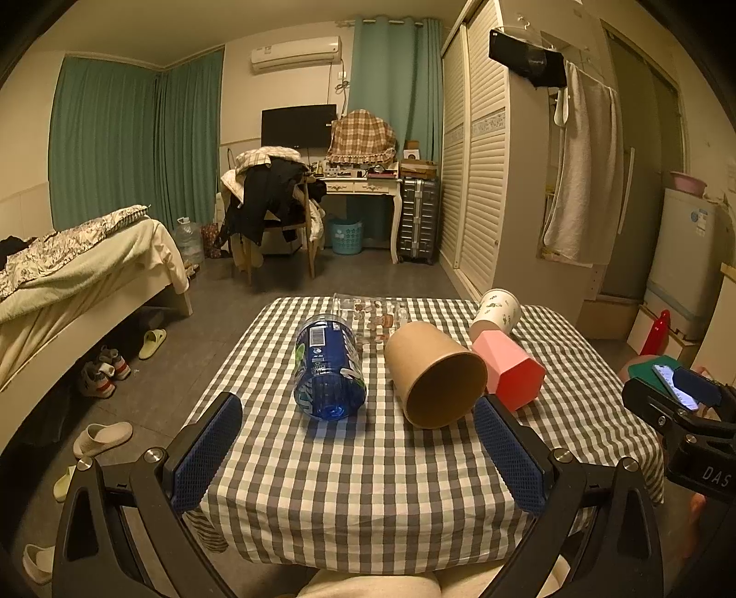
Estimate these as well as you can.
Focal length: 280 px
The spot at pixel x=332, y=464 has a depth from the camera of twenty-two centimetres.
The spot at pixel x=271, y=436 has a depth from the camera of twenty-four centimetres.
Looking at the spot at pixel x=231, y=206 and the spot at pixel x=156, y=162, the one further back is the spot at pixel x=156, y=162.
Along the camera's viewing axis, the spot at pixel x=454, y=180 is one hundred eighty-five centimetres out.
